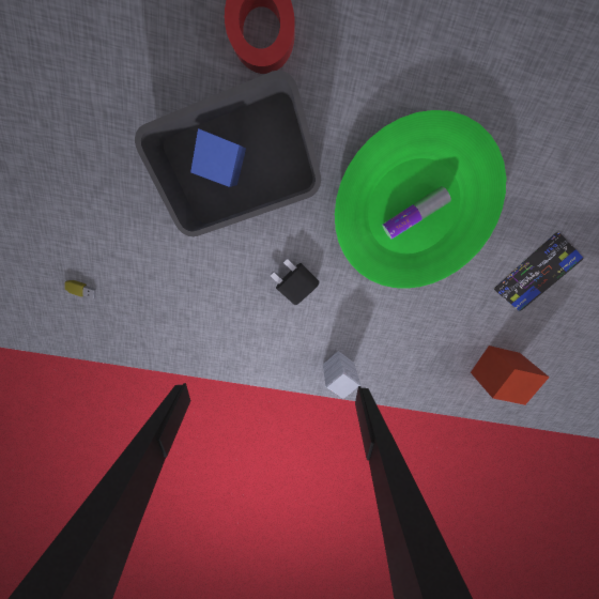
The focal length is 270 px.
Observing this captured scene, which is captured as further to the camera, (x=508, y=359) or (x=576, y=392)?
(x=576, y=392)

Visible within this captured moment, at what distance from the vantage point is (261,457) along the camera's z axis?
1720 mm

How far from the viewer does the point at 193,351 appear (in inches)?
14.28

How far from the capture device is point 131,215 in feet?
0.938

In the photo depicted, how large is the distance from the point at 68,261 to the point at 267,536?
8.745 feet

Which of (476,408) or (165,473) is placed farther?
(165,473)

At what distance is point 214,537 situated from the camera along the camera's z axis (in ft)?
7.023

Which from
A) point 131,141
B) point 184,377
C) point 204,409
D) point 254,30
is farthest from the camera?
point 204,409

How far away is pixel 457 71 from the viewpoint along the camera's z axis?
236 mm

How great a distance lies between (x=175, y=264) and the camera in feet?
1.017

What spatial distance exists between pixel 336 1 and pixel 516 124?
0.636 feet

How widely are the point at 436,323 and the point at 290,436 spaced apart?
1.541m

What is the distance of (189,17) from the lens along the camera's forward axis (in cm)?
21.9

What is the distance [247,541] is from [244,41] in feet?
9.669

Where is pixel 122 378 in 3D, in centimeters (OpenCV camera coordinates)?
(-94.1, 41.8, 142.7)

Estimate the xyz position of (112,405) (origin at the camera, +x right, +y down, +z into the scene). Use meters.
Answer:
(-1.052, 0.600, 1.513)

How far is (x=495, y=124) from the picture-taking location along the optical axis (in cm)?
25.4
